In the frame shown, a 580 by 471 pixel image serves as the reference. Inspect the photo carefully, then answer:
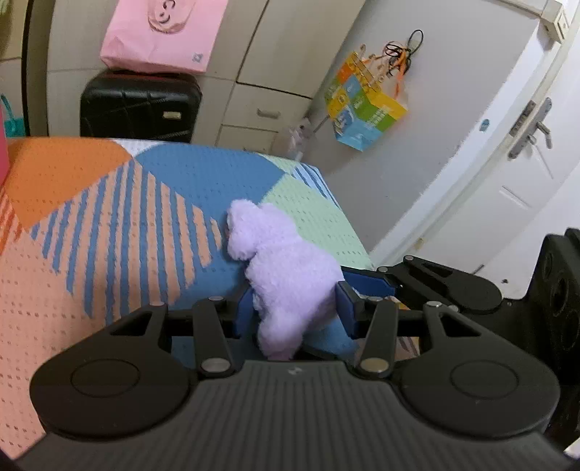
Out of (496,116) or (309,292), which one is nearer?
(309,292)

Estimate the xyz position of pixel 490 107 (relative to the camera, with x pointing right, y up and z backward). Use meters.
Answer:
(0.446, 0.262, -0.448)

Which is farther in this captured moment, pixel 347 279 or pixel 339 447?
pixel 347 279

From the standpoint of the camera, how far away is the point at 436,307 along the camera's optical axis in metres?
0.093

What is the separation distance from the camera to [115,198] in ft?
0.580

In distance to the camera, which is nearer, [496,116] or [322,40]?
[496,116]

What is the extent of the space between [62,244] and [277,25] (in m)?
0.918

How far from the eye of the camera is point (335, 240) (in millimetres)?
255

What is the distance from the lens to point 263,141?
1.123 meters

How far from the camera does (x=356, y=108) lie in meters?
0.678

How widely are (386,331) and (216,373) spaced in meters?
0.053

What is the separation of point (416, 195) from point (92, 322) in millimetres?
694

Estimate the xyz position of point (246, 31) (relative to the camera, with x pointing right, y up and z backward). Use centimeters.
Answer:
(-15.3, 63.2, -71.8)

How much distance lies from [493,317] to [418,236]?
0.691 m

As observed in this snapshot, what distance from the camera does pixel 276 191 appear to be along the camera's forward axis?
10.52 inches

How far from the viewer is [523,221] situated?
93.8cm

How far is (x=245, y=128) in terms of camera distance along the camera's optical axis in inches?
40.96

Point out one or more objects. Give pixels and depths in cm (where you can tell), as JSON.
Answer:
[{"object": "black suitcase", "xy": [137, 105], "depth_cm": 57.0}, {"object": "pink bag", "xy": [163, 32], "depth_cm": 52.2}, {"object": "fluffy purple plush toy", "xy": [286, 268], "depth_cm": 14.8}, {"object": "patterned cloth", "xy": [108, 217], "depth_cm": 16.4}, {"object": "white door", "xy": [525, 180]}]
